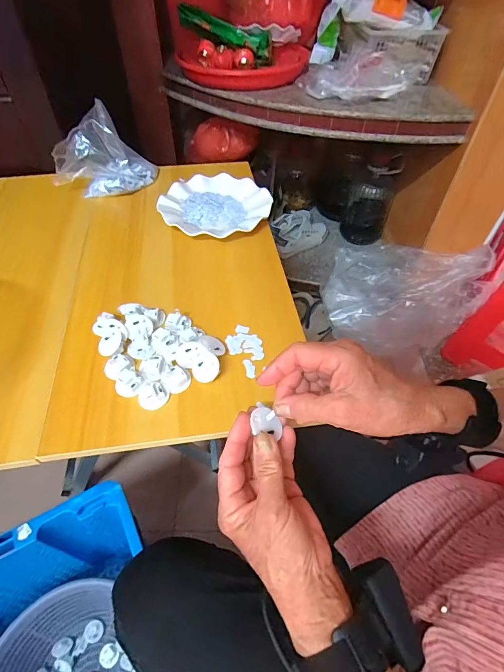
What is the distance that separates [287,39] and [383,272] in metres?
0.73

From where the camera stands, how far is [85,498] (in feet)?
1.81

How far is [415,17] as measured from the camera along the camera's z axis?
88.5cm

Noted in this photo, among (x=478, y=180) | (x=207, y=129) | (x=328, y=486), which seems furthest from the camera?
(x=207, y=129)

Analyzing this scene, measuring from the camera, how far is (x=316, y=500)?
19.85 inches

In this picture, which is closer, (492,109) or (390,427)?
(390,427)

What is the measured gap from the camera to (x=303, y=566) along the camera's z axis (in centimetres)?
26.5

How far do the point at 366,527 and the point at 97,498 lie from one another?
39.0 cm

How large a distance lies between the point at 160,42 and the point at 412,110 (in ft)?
2.47

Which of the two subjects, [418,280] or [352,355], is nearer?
[352,355]

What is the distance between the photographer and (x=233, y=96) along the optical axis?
935 mm

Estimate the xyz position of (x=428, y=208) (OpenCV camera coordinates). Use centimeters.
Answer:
(60.1, -43.6, 123.6)

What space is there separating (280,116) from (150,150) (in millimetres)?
682

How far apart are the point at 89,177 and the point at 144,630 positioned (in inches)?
26.36

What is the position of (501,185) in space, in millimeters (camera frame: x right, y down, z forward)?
(706, -425, 1025)

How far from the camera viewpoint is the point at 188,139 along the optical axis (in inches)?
52.33

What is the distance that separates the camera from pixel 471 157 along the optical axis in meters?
0.96

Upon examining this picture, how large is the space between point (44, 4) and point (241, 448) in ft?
4.46

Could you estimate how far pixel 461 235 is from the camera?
1.16m

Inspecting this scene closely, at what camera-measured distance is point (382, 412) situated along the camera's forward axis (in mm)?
280

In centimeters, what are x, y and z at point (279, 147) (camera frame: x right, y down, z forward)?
(9.8, -66.4, 126.7)

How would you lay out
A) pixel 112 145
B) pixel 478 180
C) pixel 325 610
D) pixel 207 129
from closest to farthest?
pixel 325 610, pixel 112 145, pixel 478 180, pixel 207 129

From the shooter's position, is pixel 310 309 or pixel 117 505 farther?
pixel 310 309
